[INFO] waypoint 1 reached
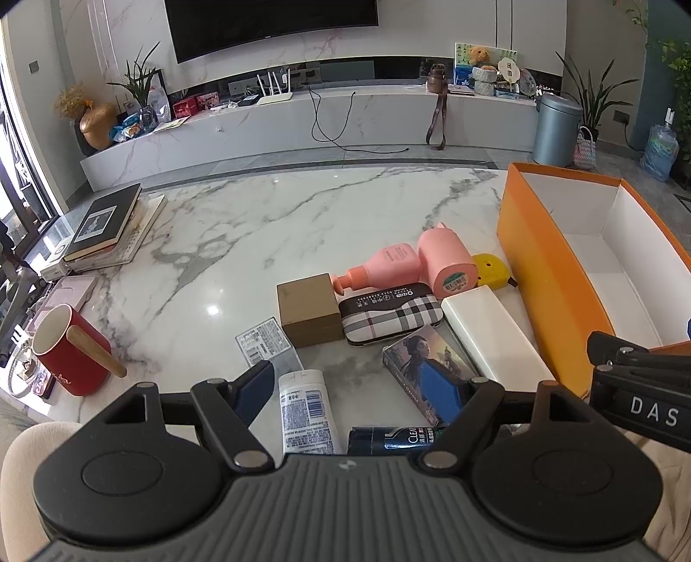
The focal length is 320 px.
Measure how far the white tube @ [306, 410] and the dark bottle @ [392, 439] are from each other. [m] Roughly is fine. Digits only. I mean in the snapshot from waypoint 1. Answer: 0.08
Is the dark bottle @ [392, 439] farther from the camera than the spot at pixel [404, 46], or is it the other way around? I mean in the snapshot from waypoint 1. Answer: spot at pixel [404, 46]
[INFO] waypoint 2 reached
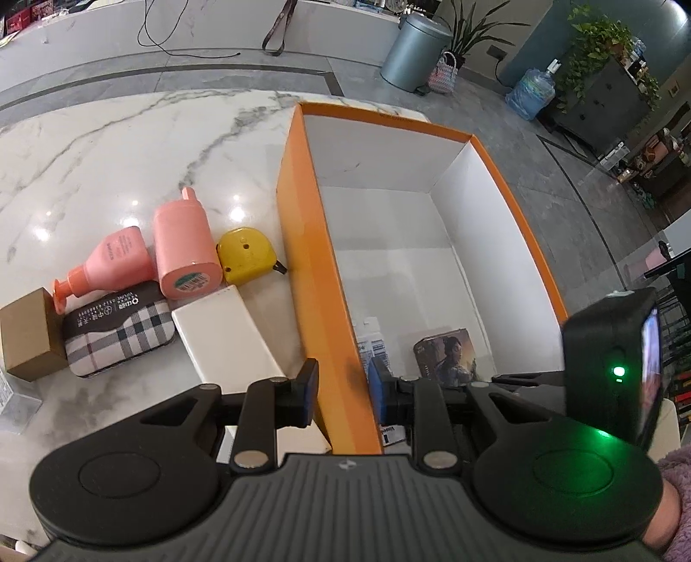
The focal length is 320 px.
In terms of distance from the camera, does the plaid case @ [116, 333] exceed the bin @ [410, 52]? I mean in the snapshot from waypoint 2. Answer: no
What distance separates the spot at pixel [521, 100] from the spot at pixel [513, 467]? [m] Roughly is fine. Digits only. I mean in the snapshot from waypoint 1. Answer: 2.02
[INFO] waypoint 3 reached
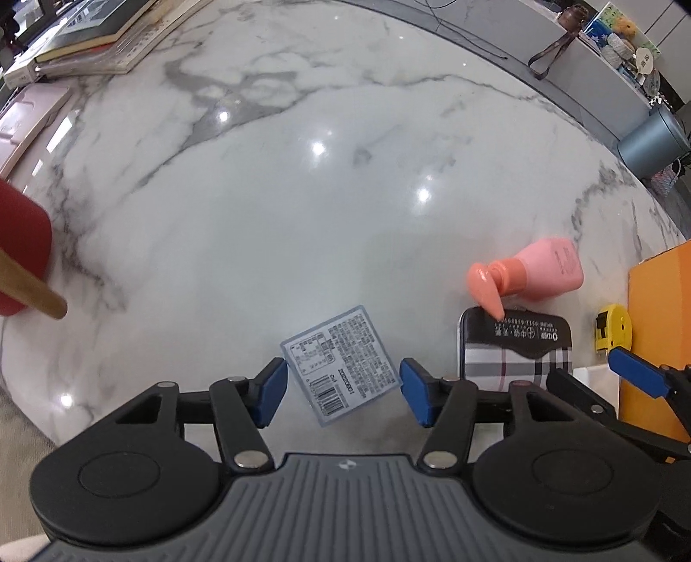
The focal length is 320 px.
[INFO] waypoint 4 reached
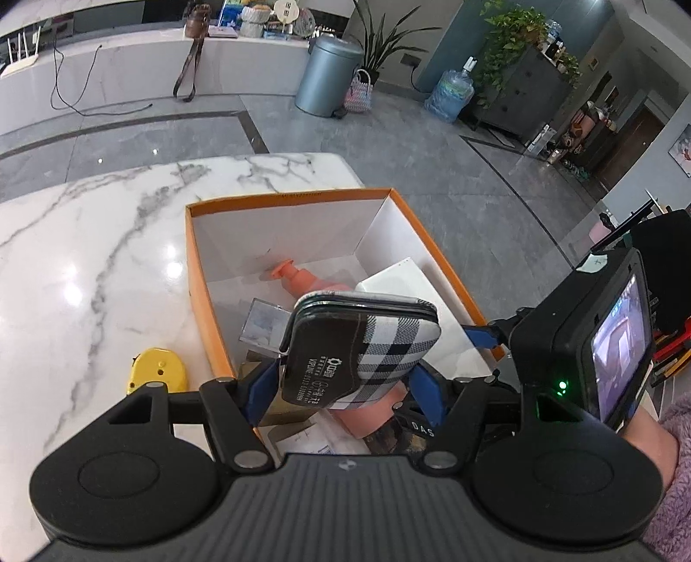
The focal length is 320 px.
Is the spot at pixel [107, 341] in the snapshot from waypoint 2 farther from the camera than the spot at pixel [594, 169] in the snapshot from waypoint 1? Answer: no
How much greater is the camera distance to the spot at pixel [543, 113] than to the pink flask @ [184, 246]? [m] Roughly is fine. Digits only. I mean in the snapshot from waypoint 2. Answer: 1.81
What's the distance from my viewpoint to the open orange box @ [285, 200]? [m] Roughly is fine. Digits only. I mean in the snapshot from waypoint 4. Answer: 0.27
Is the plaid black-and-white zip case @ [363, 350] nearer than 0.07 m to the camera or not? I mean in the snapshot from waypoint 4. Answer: no
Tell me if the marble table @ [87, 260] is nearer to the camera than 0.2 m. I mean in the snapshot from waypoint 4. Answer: no
